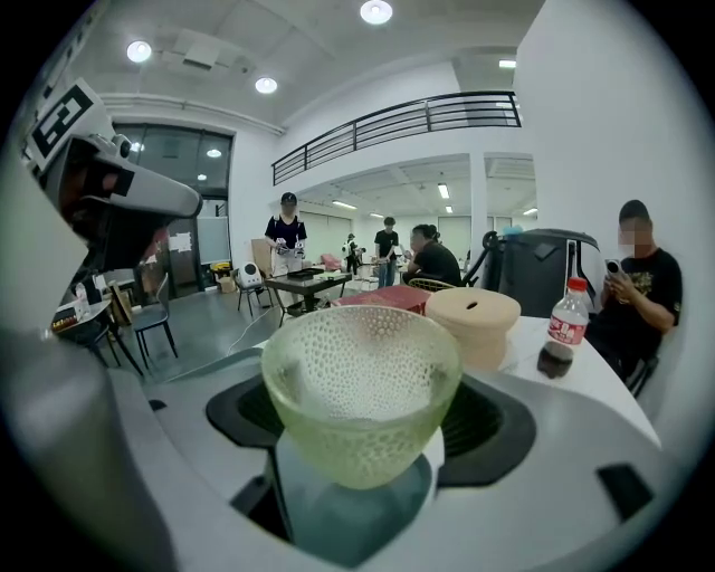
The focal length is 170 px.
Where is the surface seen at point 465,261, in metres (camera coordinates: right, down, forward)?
(3.898, -0.727, 5.819)

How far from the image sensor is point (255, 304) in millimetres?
2759

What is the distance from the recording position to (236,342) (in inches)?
63.72

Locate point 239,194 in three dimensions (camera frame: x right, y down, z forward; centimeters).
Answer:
(-347.6, -243.2, 381.8)

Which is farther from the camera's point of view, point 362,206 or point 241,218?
point 362,206

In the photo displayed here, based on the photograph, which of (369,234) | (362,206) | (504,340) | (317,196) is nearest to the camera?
(504,340)

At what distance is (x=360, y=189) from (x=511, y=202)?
15.148ft

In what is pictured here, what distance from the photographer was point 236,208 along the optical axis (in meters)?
3.82

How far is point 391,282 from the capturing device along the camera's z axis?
3569mm

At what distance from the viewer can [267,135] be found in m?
3.96

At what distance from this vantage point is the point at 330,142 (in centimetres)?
326.0

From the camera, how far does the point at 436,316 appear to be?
244mm

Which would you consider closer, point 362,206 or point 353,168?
point 353,168

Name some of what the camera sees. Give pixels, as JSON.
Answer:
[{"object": "cup", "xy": [360, 385]}]

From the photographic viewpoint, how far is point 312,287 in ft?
4.04

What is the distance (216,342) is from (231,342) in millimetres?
233

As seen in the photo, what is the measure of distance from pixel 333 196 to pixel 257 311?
4.00m

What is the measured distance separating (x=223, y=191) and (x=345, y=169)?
3.67 meters
